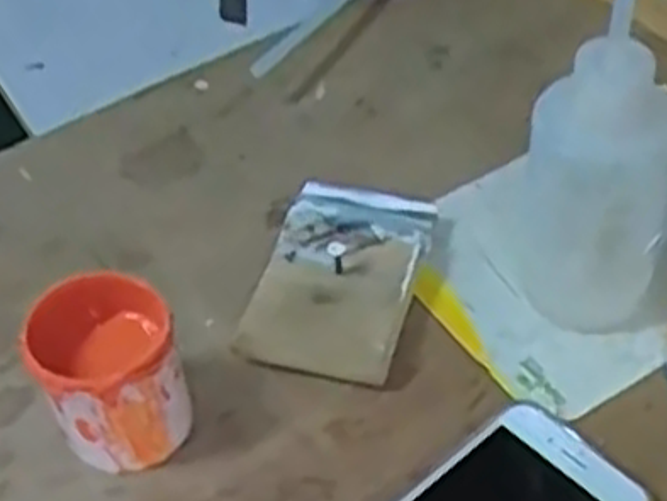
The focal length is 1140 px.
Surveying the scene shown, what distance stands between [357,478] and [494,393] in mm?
78

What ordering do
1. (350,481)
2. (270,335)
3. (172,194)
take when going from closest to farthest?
(350,481) → (270,335) → (172,194)

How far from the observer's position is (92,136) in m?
0.641

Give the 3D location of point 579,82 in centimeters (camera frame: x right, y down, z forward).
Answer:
(9.8, -6.7, 45.4)

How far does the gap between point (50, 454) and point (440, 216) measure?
0.731 feet

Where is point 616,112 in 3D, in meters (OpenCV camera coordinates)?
(0.112, -0.054, 0.450)

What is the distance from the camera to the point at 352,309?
1.742 ft

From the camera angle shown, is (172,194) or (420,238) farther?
(172,194)

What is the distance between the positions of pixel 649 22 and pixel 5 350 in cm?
38.8

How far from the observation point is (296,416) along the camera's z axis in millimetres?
503

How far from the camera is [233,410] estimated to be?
507 mm

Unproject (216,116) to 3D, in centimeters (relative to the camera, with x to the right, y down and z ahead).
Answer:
(-6.5, -7.4, 65.2)

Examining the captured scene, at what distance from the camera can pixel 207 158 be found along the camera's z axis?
2.089 ft

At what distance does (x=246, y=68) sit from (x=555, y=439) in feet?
0.943

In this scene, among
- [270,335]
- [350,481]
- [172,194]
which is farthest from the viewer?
[172,194]

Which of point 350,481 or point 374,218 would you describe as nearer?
point 350,481

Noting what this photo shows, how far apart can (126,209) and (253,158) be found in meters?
0.078

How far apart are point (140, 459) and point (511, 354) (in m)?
0.172

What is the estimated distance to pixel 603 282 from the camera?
1.662 feet

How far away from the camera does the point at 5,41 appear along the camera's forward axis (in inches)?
27.25

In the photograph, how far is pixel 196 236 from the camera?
0.606 meters

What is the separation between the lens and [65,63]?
0.713 m
